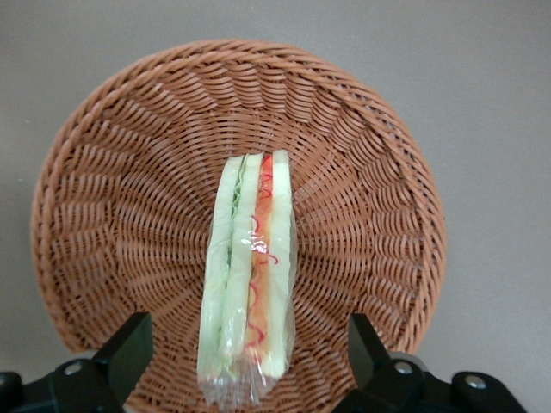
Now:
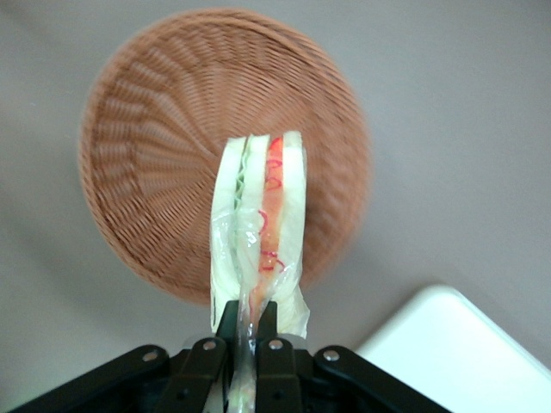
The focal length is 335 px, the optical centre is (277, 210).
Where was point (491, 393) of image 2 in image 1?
out of view
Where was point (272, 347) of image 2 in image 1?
on the gripper
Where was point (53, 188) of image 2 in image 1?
out of view
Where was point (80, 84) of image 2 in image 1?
[44, 112]
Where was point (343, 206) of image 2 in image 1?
[395, 317]
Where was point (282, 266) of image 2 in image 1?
moved
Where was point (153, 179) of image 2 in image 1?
[135, 250]
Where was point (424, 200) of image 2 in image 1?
[482, 302]
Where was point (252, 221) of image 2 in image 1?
moved
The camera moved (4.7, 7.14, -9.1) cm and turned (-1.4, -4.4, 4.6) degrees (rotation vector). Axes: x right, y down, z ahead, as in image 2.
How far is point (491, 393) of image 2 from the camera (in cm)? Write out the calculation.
In image 1: out of view, so can't triangulate
Depth by eye ≈ 41.0 cm
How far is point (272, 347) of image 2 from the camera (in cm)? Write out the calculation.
In image 1: it moves with the camera, so can't triangulate
Depth by eye ≈ 11.5 cm
